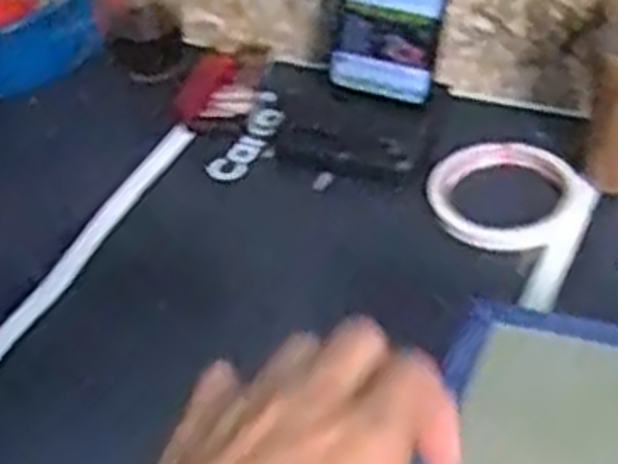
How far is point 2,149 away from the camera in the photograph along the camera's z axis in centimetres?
89.5

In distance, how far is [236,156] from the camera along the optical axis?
85.2cm

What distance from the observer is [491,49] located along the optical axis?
88.4 centimetres

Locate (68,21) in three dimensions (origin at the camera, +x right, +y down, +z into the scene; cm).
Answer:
(-20.4, -17.9, 96.2)

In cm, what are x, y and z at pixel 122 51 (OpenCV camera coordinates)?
(-15.5, -15.0, 94.7)

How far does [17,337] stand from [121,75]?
28.4cm

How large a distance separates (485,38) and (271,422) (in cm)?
59.0

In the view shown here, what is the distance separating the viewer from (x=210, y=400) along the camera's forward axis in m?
0.373

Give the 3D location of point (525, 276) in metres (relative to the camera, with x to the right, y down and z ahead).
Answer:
(0.137, 0.028, 0.732)

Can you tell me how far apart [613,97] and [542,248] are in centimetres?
11.1

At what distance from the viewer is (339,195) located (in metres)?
0.798

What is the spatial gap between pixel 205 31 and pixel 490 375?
578 millimetres

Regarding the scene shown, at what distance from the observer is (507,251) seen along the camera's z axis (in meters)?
0.743

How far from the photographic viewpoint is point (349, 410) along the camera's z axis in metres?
0.348

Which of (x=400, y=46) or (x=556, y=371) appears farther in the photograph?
(x=400, y=46)

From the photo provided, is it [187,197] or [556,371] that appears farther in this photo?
[187,197]

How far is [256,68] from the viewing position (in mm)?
935

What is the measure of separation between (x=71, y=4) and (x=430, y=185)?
0.374 meters

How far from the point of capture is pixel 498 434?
48.7cm

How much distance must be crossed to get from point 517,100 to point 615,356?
1.293 ft
